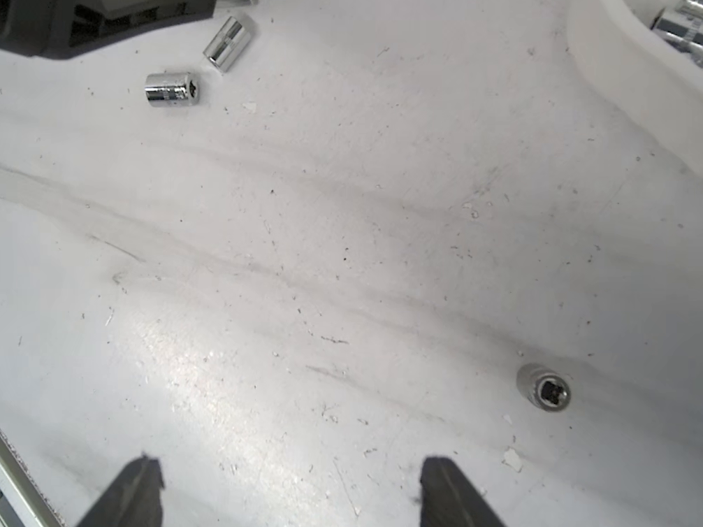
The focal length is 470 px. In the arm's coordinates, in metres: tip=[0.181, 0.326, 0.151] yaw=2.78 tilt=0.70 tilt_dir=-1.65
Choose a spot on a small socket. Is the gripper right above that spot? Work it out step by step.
Small socket: pixel (170, 89)
Where the gripper would land: (359, 391)
Error right in the picture ≈ -0.104 m
Error up in the picture ≈ 0.151 m
Picture right, in the arm's axes = (cos(yaw), sin(yaw)) = (cos(2.78), sin(2.78)) = (-0.935, 0.354)
Picture up, in the arm's axes = (-sin(yaw), cos(yaw)) = (-0.354, -0.935)
Move = error right × picture right + error up × picture up = -0.104 × (-0.935, 0.354) + 0.151 × (-0.354, -0.935) = (0.044, -0.178) m
New position = tip + move = (0.181, 0.326) + (0.044, -0.178) = (0.225, 0.148) m
Distance to move = √(0.044² + (-0.178)²) = 0.183 m
Lined up (within 0.02 m)? 0.183 ≥ 0.02, so no
